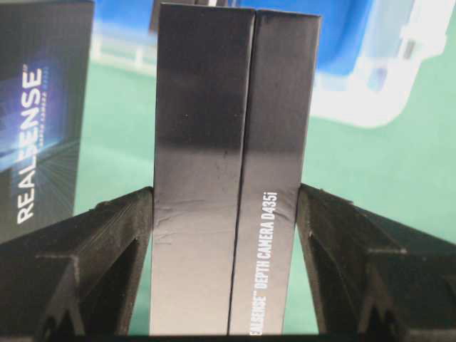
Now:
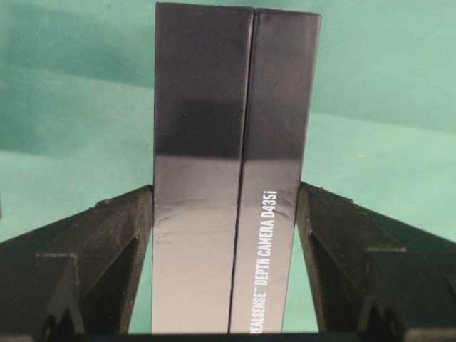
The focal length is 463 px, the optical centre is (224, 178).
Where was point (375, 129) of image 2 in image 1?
hidden
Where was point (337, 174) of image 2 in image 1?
hidden
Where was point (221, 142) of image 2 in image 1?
moved
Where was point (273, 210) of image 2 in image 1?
moved
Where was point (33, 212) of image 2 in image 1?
hidden
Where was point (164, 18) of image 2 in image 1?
moved
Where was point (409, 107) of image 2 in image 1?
hidden
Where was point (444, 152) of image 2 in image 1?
hidden
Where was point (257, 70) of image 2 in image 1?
moved
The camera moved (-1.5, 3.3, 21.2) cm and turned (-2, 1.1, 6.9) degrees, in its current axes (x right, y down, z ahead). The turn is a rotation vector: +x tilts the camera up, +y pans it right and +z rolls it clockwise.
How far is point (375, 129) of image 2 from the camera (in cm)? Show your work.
In image 1: hidden, so can't triangulate
Estimated depth ≈ 27.3 cm
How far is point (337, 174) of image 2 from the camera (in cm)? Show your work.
In image 1: hidden, so can't triangulate
Estimated depth ≈ 28.4 cm
